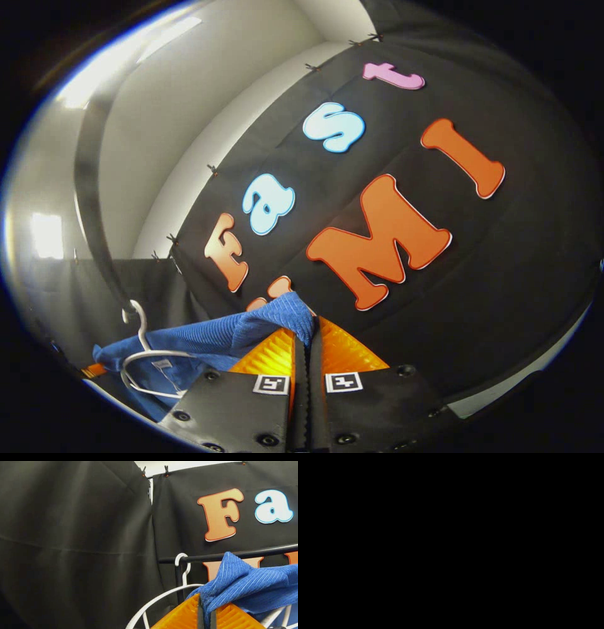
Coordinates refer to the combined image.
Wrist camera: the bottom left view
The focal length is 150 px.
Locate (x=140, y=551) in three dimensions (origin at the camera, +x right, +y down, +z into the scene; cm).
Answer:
(-4.8, 3.9, 85.2)

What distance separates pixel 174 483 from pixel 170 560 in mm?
812

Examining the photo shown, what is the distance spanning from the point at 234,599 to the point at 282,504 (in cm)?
85.6

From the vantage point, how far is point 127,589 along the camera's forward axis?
678mm

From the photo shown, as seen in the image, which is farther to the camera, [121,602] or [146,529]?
[146,529]

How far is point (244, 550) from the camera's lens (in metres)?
0.669

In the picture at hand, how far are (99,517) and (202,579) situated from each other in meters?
0.657

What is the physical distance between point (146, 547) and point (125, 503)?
0.995 ft

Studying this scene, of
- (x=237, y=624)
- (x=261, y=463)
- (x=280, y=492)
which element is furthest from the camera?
(x=261, y=463)

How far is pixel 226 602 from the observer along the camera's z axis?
10.8 centimetres

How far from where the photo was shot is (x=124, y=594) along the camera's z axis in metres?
0.651

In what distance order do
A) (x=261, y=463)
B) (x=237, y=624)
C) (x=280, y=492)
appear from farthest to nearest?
(x=261, y=463)
(x=280, y=492)
(x=237, y=624)

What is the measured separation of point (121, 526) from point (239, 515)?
634mm

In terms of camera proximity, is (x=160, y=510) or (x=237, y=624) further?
(x=160, y=510)

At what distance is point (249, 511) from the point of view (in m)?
0.673

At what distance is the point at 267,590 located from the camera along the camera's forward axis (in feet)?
0.369

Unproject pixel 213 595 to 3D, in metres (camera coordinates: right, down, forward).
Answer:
(0.053, 0.053, 0.118)

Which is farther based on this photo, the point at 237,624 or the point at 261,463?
the point at 261,463

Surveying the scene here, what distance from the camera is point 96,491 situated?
1.779ft

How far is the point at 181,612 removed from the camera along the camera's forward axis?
10.9 centimetres

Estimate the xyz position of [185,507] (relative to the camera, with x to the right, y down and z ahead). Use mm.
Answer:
(225, -267, 894)

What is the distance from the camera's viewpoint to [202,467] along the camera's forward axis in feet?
2.895

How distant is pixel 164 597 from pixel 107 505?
65.4 centimetres
